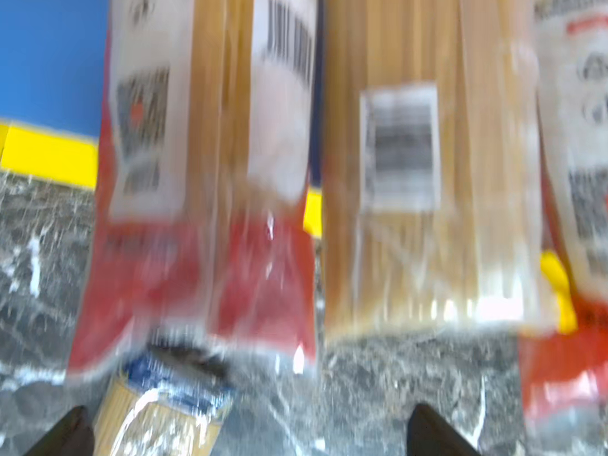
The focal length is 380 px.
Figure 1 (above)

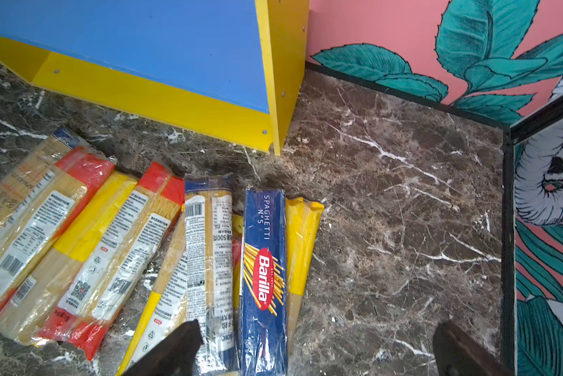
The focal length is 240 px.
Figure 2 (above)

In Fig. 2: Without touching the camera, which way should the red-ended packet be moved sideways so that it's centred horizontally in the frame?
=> right
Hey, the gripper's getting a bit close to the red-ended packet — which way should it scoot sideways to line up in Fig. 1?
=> left
